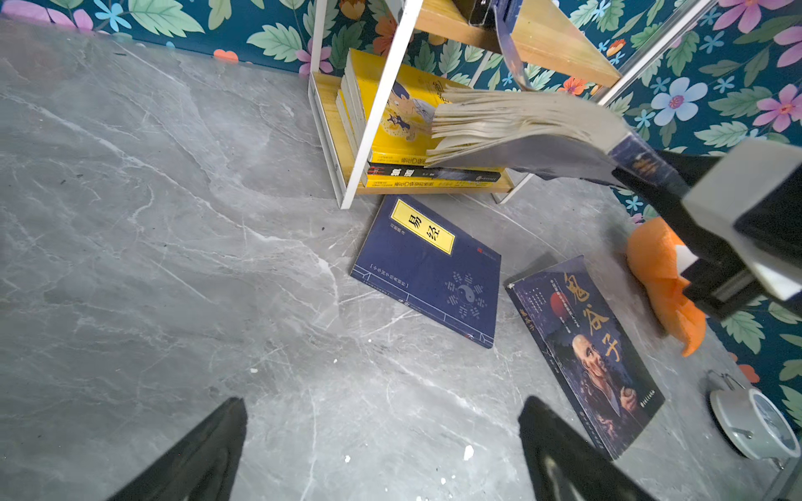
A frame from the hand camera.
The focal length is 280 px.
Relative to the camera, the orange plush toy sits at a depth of 480 millimeters.
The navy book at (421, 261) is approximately 185 millimeters in width.
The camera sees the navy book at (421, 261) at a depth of 348 millimeters.
